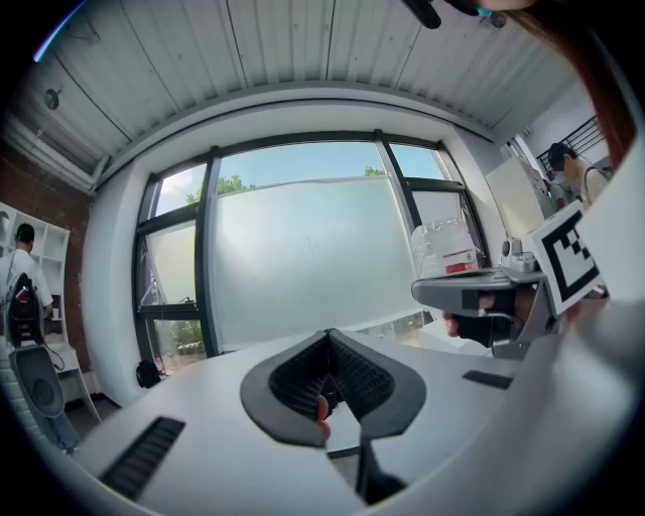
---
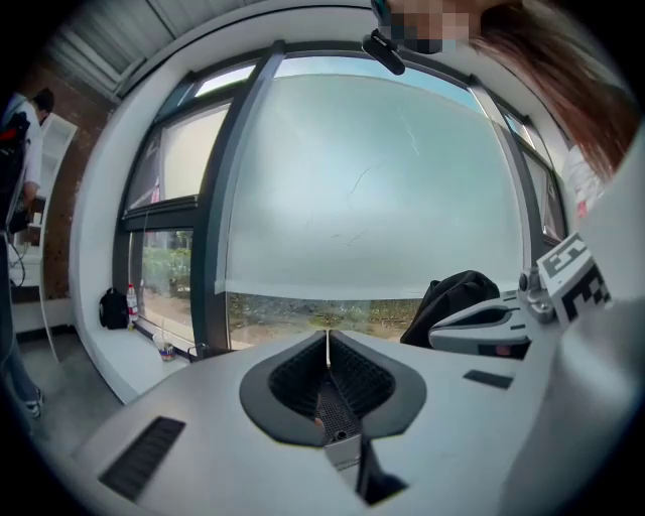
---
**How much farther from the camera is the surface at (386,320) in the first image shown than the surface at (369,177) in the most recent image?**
52.0 cm

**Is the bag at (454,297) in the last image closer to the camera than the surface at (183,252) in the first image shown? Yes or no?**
yes

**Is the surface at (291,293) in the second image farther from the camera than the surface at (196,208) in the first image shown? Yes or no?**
no

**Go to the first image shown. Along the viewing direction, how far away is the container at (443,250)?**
54.2 cm

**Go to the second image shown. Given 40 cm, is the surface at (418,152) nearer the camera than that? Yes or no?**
no

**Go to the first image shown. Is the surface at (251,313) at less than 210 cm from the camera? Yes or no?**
yes

